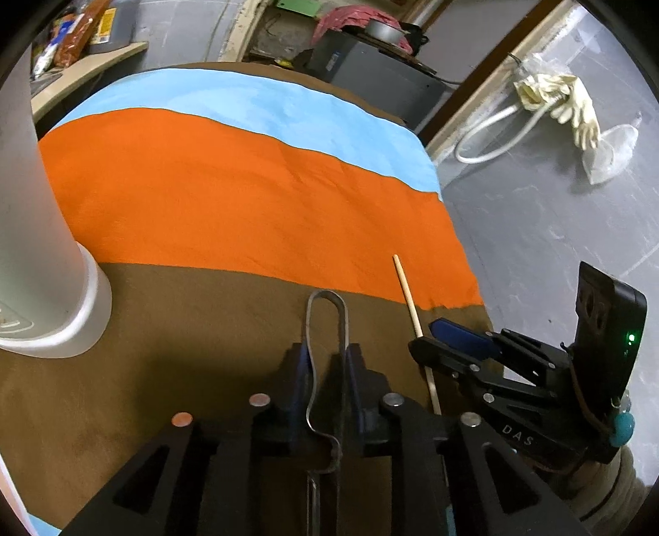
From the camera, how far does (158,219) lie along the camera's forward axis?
0.419 feet

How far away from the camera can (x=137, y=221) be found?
0.394 feet

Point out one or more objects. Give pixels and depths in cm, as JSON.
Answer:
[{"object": "metal utensil", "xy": [325, 291], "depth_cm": 15.7}]

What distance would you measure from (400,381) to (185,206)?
0.18 meters

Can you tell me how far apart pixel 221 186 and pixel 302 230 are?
66mm

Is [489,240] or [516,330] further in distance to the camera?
[489,240]

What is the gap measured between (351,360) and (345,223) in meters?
0.12

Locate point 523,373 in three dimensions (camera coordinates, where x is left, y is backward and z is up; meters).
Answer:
(-0.153, -0.144, -0.078)

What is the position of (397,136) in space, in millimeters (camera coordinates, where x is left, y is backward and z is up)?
(-103, -343, 200)

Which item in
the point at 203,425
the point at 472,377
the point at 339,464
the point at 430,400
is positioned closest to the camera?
the point at 203,425

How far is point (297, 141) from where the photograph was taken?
0.23 m

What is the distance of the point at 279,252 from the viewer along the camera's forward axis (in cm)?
15.8

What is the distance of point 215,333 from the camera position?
114 mm

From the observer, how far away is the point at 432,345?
0.509 ft

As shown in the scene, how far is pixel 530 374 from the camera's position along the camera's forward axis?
13.9cm

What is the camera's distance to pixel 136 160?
0.13 metres

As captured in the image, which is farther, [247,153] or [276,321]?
[247,153]

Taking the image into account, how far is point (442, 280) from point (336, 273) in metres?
0.12
